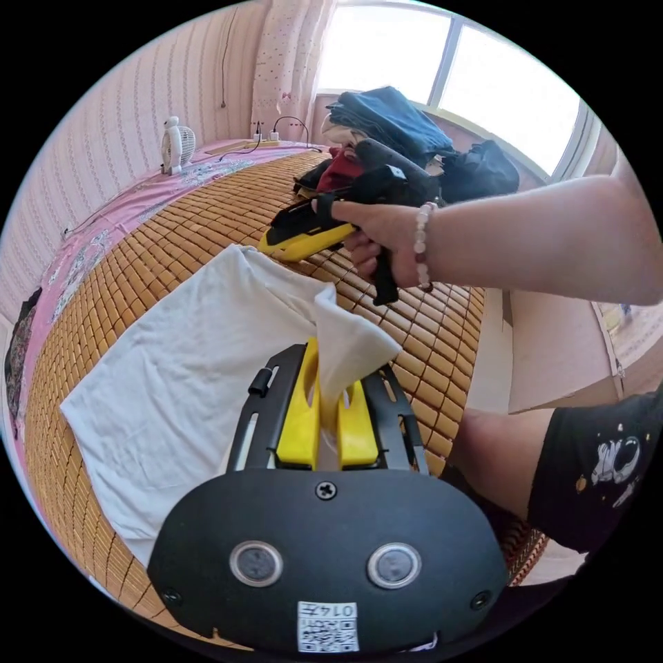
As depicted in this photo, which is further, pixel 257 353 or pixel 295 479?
pixel 257 353

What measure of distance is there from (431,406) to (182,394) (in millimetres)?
345

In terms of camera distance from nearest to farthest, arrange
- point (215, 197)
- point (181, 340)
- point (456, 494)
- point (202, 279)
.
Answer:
1. point (456, 494)
2. point (181, 340)
3. point (202, 279)
4. point (215, 197)

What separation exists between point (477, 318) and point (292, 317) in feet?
1.19

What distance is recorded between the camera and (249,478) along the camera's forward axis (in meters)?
0.05

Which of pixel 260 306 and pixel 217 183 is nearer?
pixel 260 306

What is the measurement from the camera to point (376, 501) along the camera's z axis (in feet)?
0.14

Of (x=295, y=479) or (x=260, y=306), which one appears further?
(x=260, y=306)

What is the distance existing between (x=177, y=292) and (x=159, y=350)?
11.4 centimetres

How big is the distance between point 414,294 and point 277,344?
25.4 cm

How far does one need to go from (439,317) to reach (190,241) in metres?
0.56

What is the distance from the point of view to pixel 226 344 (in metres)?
0.25

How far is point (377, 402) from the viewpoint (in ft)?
0.26

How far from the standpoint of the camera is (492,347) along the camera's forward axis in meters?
1.21

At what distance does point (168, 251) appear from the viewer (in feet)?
1.05

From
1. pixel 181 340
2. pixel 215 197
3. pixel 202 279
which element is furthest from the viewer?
pixel 215 197

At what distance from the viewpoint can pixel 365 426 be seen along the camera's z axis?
0.234 feet

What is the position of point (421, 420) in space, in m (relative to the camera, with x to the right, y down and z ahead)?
(0.117, 0.108, 0.232)

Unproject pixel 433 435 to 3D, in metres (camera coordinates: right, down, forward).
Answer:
(0.136, 0.132, 0.228)

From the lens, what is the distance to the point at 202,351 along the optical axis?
238mm

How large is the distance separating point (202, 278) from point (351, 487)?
381 mm

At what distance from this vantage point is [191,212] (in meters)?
0.40

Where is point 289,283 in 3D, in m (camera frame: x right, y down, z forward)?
(-0.074, -0.092, 0.307)
